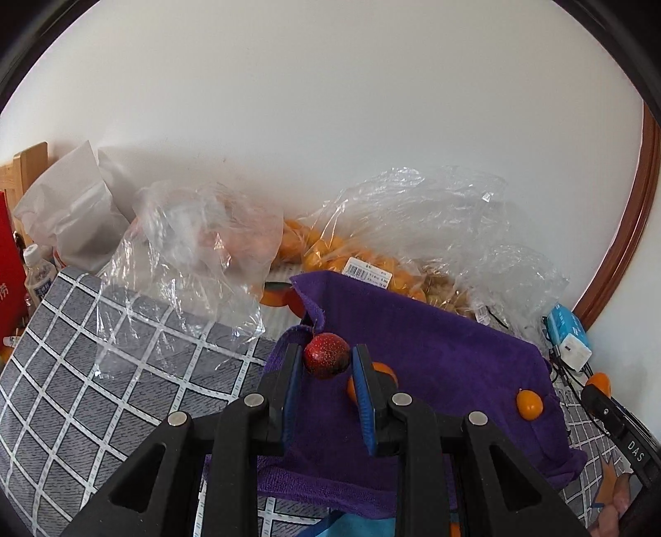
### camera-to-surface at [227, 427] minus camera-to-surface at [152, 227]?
-145 millimetres

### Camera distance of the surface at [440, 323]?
268 millimetres

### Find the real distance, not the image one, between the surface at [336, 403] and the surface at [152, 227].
239 millimetres

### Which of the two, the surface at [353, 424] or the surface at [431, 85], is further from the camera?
the surface at [431, 85]

